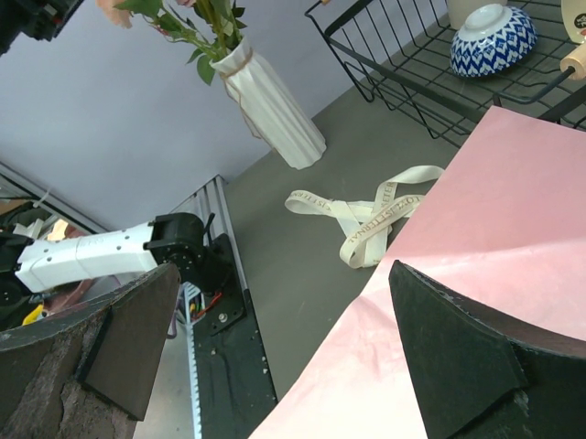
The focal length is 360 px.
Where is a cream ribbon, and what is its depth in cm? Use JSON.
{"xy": [364, 221], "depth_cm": 51.0}
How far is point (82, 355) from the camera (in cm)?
8.0
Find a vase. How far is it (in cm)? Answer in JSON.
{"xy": [276, 119], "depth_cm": 58.9}
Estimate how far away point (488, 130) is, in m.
0.281
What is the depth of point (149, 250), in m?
0.500
